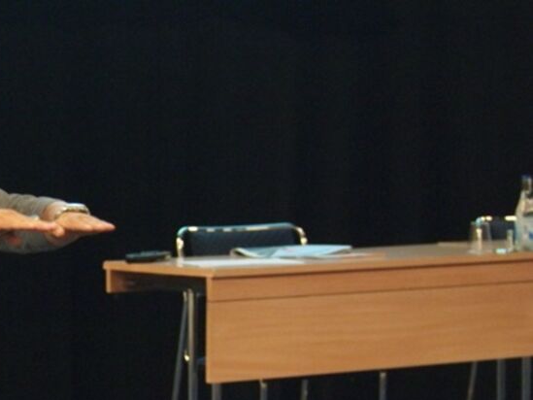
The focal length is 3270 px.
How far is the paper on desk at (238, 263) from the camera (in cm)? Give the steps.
Edge pixels: (175, 263), (301, 263)
True span ≈ 35.0 cm
Span in the image = 301 − 175 = 126 px
Depth = focal length × true span / span in the image = 3270 × 35.0 / 126 = 908.3 cm
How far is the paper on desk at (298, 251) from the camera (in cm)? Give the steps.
Edge pixels: (230, 252), (350, 252)
True span ≈ 34.9 cm
Span in the image = 350 − 230 = 120 px
Depth = focal length × true span / span in the image = 3270 × 34.9 / 120 = 951.0 cm
